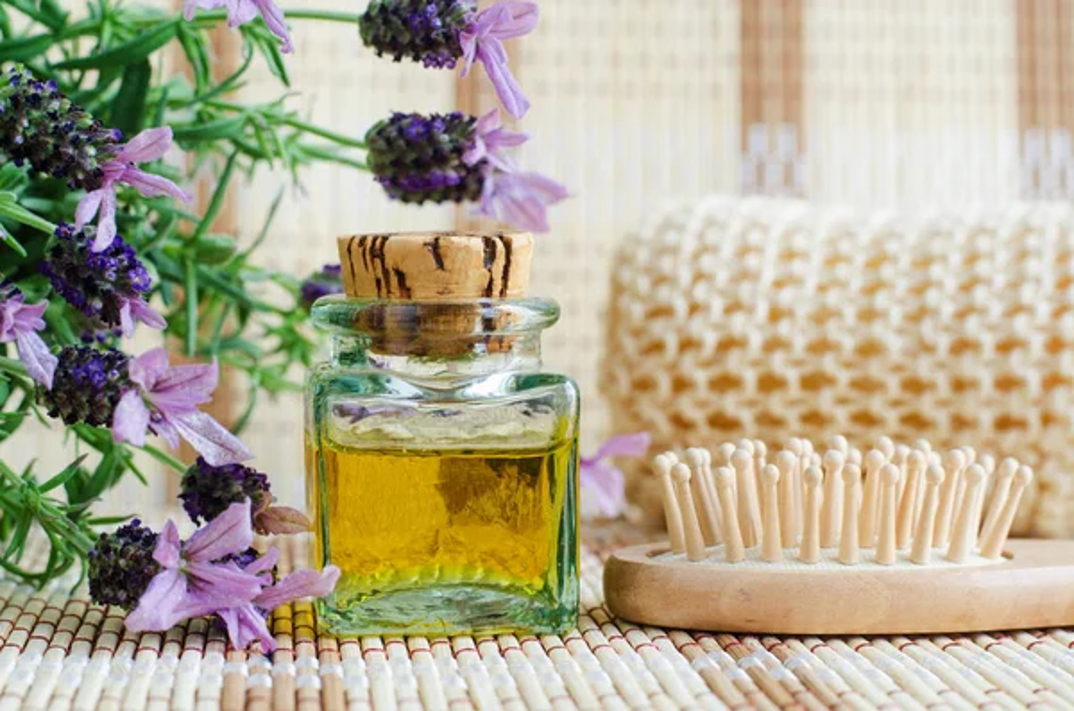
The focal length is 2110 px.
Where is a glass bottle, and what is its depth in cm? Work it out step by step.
Pixel: (443, 445)
Edge pixels: (425, 237), (457, 631)
Size in the image = sqrt((457 - 425)^2 + (631 - 237)^2) = 395 px
Real size: about 6.7 cm
Distance = focal length * real size / size in the image = 2110 * 6.7 / 395 = 35.8 cm
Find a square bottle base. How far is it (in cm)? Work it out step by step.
Pixel: (446, 613)
Edge pixels: (317, 613), (577, 611)
Size in the image = sqrt((577 - 317)^2 + (613 - 611)^2) = 260 px
Real size: about 4.4 cm
Distance = focal length * real size / size in the image = 2110 * 4.4 / 260 = 35.7 cm
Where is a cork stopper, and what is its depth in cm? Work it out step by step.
Pixel: (435, 289)
Edge pixels: (344, 289), (528, 285)
Size in the image = sqrt((528 - 344)^2 + (289 - 285)^2) = 184 px
Real size: about 3.1 cm
Distance = focal length * real size / size in the image = 2110 * 3.1 / 184 = 35.5 cm
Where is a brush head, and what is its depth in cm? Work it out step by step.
Pixel: (840, 502)
Edge pixels: (664, 495), (1015, 505)
Size in the image = sqrt((1015 - 664)^2 + (505 - 495)^2) = 351 px
Real size: about 6.2 cm
Distance = focal length * real size / size in the image = 2110 * 6.2 / 351 = 37.3 cm
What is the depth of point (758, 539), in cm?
37.5
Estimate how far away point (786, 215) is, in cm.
49.1
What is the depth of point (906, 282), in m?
0.468
